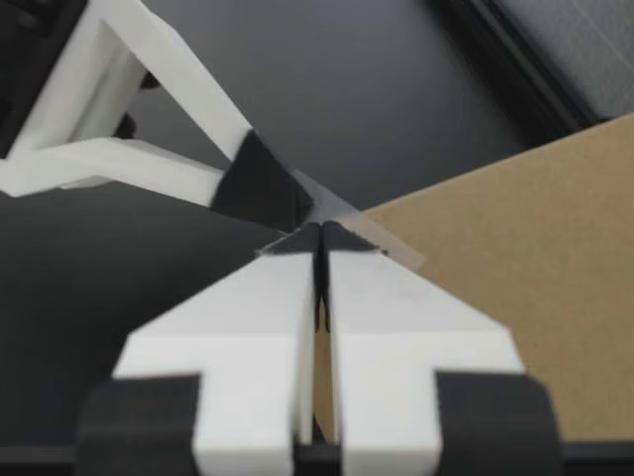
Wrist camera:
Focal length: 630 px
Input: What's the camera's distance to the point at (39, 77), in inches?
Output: Roughly 6.7 inches from the viewpoint.
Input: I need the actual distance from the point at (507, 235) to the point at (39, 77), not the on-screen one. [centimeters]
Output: Straight line: 14.6 centimeters.
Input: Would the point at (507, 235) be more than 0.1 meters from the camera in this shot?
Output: Yes.
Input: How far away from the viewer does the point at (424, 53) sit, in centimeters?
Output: The point at (424, 53) sits about 39.6 centimeters away.
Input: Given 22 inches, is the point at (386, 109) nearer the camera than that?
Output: Yes.
